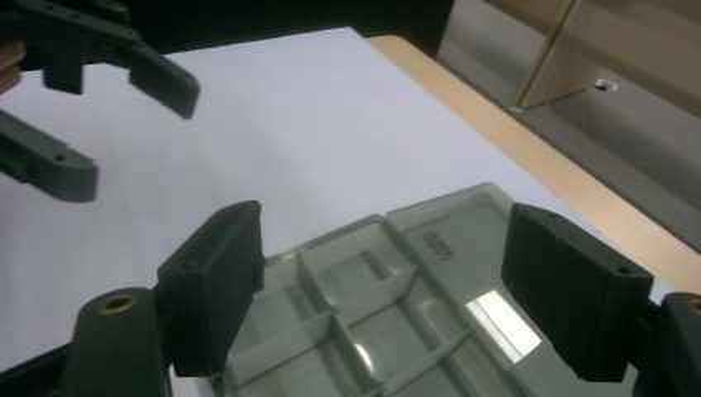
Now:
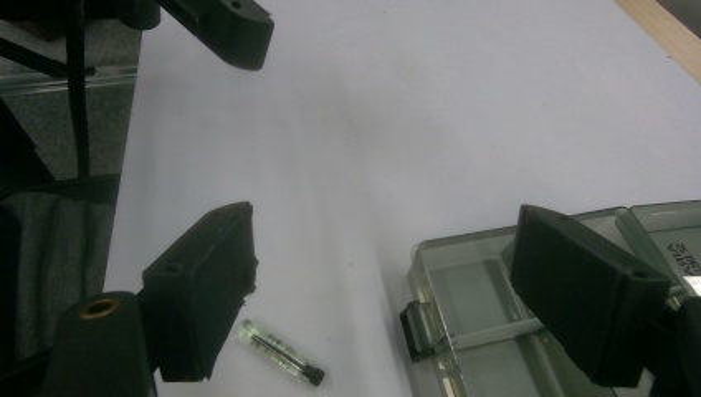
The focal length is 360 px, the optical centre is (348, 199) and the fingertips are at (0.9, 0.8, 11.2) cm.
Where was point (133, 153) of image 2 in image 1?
out of view
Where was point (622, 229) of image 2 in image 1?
[386, 232]
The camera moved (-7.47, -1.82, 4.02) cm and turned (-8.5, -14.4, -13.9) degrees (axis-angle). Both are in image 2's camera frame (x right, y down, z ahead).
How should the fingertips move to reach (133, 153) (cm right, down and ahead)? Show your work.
In image 1: out of view, so can't triangulate
Depth by eye ≈ 25.5 cm
Right of the camera ≈ -15.4 cm
Down from the camera ≈ -3.3 cm
Offset = (right, down, depth) − fingertips = (-15.4, -3.3, 25.5) − (0.9, 0.8, 11.2) = (-16.3, -4.1, 14.3) cm
Would the fingertips close on that exact spot? no
